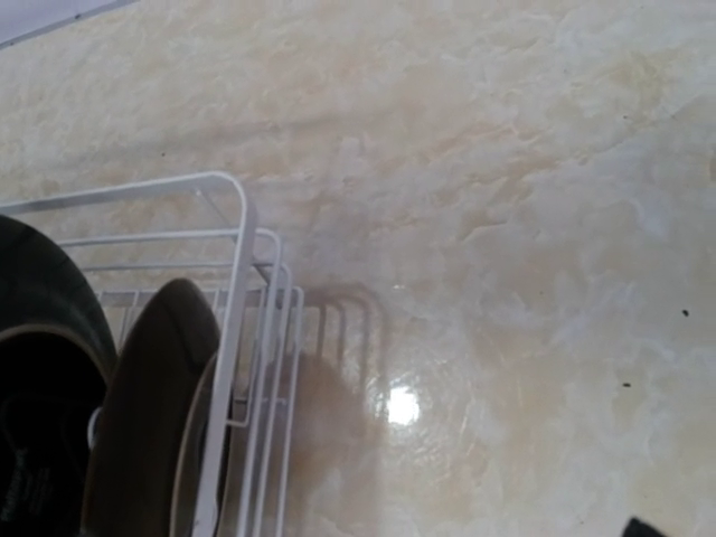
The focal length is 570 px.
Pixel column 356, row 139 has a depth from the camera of 356 mm.
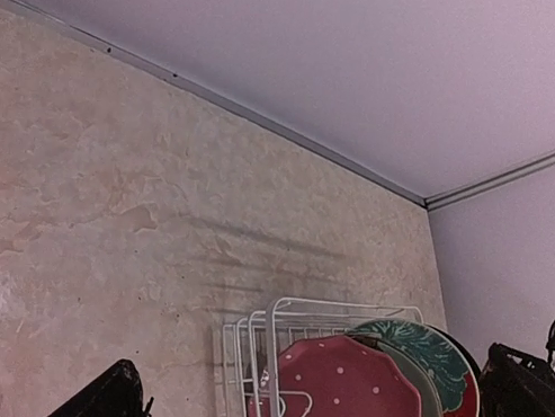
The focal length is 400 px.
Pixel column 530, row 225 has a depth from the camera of 853 mm.
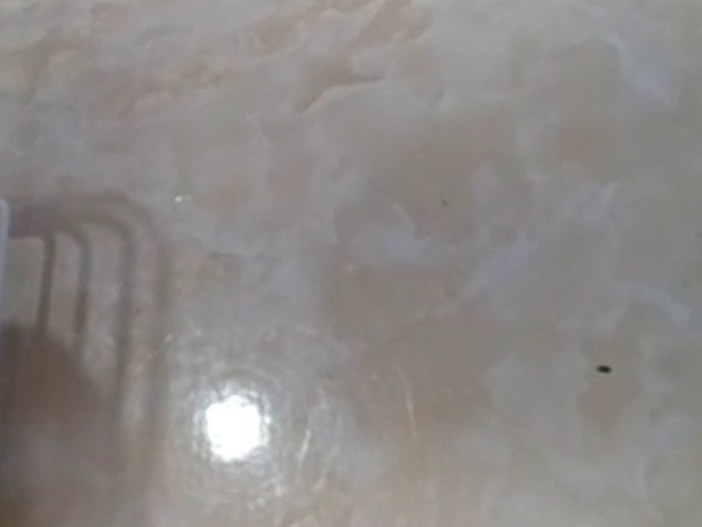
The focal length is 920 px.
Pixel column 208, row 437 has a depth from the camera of 248 mm.
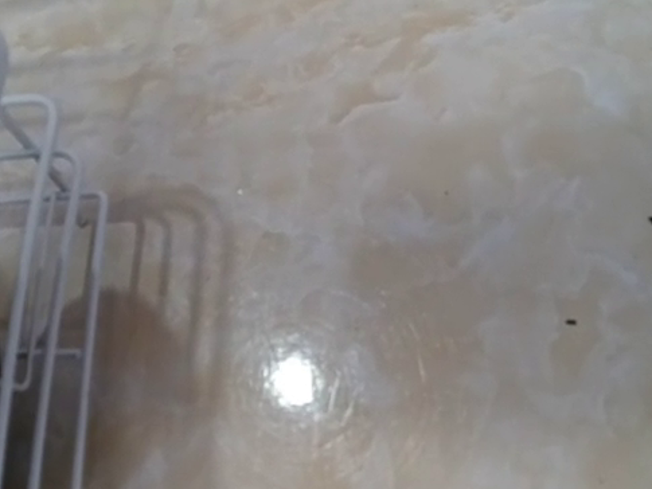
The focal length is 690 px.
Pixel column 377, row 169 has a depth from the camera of 254 mm.
